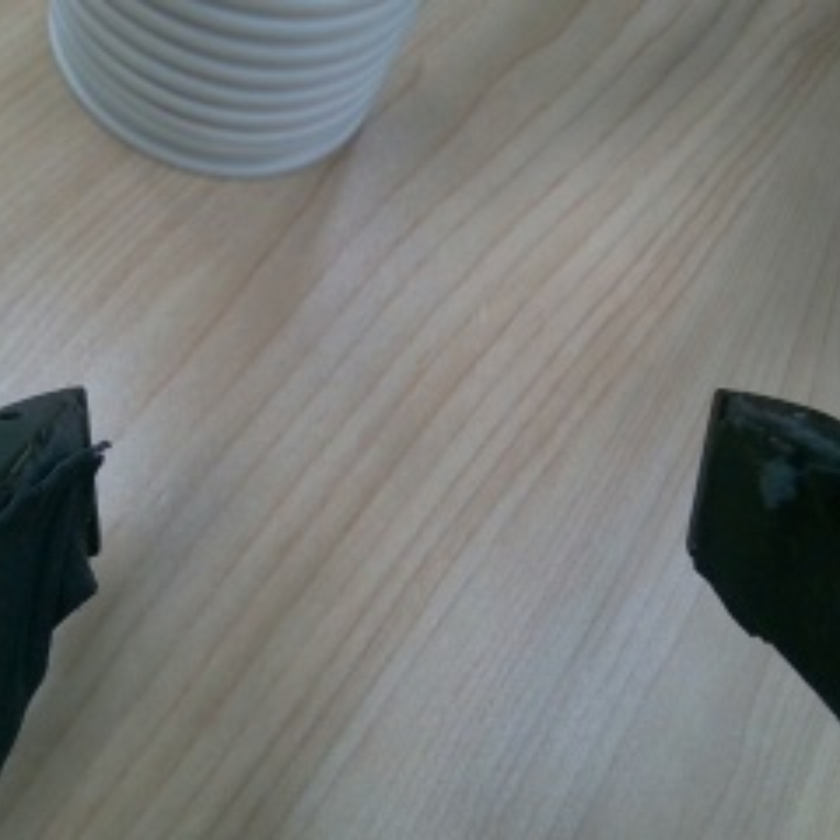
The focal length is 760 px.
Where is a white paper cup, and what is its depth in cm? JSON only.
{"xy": [229, 82], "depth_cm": 13.3}
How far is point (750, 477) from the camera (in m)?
0.079
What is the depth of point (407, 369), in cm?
15.4
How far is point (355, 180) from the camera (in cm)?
16.6
